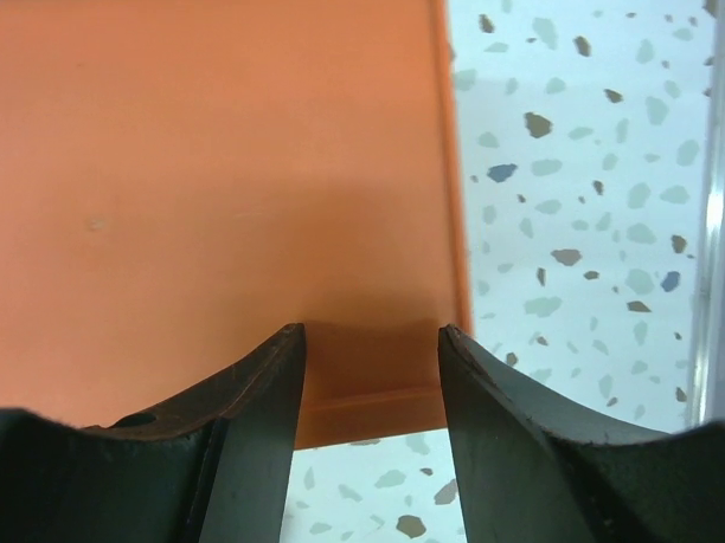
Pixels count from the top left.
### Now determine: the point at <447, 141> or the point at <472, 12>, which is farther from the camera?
The point at <472, 12>

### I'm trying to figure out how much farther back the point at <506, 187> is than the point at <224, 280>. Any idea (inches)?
Approximately 5.8 inches

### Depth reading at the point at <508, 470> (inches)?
Approximately 2.9 inches

